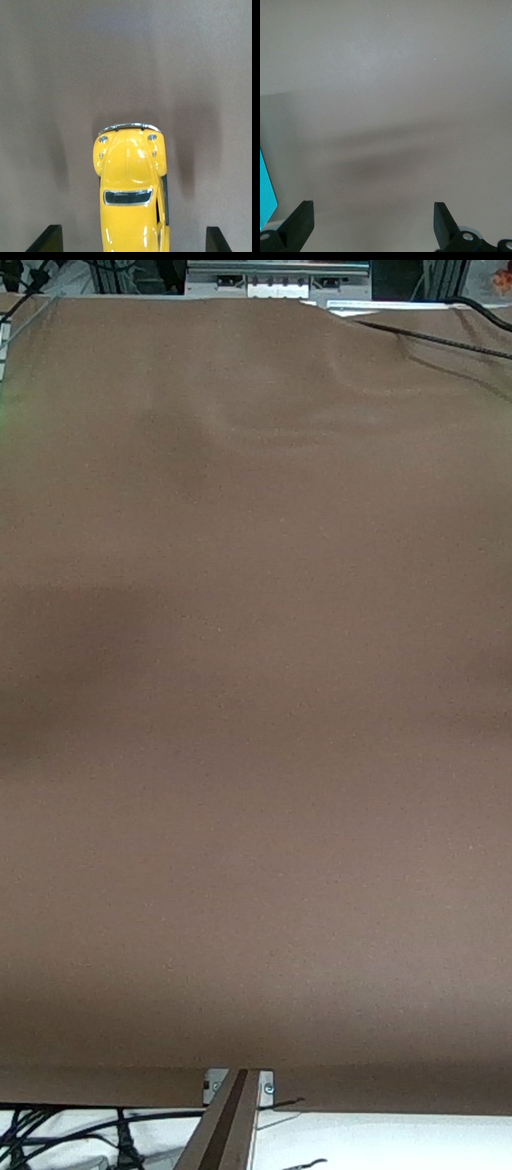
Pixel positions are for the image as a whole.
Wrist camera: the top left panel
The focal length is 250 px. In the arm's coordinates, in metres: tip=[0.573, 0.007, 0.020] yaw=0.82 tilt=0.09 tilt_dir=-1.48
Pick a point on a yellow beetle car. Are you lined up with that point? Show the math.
Yellow beetle car: at (132, 208)
Going straight down, the gripper lands at: (136, 232)
Offset right in the image ≈ -0.001 m
Offset up in the image ≈ 0.023 m
Image right, in the arm's axes = (cos(yaw), sin(yaw)) = (cos(0.82), sin(0.82)) = (0.682, 0.731)
Image up, in the arm's axes = (-sin(yaw), cos(yaw)) = (-0.731, 0.682)
Move = offset right × image right + offset up × image up = -0.001 × (0.682, 0.731) + 0.023 × (-0.731, 0.682) = (-0.017, 0.015) m
Goal = tip + move = (0.573, 0.007) + (-0.017, 0.015) = (0.556, 0.022) m
Distance to move = √((-0.017)² + 0.015²) = 0.023 m
Lined up (within 0.02 m)? 0.023 ≥ 0.02, so no
